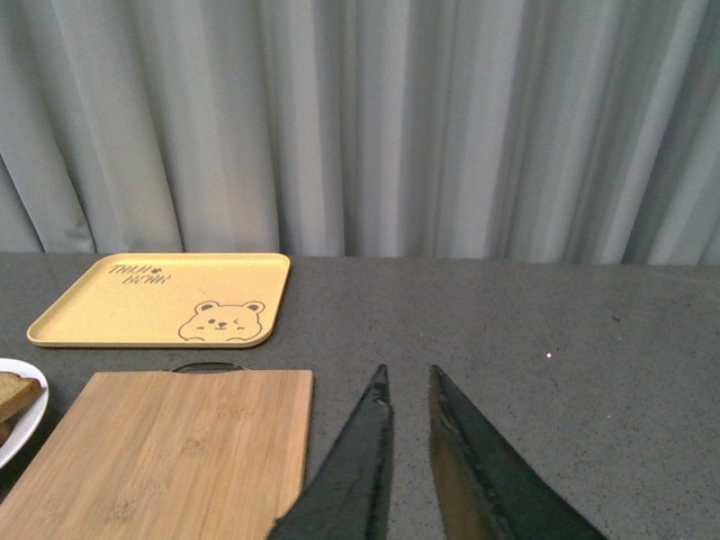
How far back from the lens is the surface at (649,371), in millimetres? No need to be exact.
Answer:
512 mm.
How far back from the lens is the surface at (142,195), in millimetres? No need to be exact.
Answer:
694 mm.
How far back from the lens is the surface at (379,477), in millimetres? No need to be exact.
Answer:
67 mm.
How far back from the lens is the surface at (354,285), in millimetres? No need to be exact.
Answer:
679 mm.
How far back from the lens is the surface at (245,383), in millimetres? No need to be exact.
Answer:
476 mm.
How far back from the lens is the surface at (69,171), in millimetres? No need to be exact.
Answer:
708 mm.
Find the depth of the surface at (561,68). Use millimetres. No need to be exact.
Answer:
619 mm or so.
